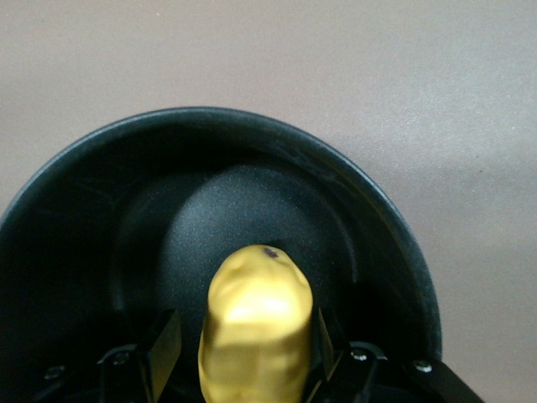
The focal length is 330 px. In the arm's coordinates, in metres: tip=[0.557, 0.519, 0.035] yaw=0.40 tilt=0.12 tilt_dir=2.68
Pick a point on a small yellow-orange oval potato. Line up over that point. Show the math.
Small yellow-orange oval potato: pixel (254, 324)
Where the gripper would land: (249, 321)
Gap right in the picture ≈ 0.006 m
Gap up in the picture ≈ 0.007 m
Picture right, in the arm's axes = (cos(yaw), sin(yaw)) = (cos(0.40), sin(0.40)) = (0.921, 0.389)
Picture up, in the arm's axes = (-sin(yaw), cos(yaw)) = (-0.389, 0.921)
Move = gap right · picture right + gap up · picture up = 0.006 · (0.921, 0.389) + 0.007 · (-0.389, 0.921) = (0.003, 0.009) m
Goal = tip + move = (0.557, 0.519) + (0.003, 0.009) = (0.560, 0.528) m
Distance to move = √(0.003² + 0.009²) = 0.009 m
Already lined up (within 0.02 m)? 0.009 < 0.02, so yes
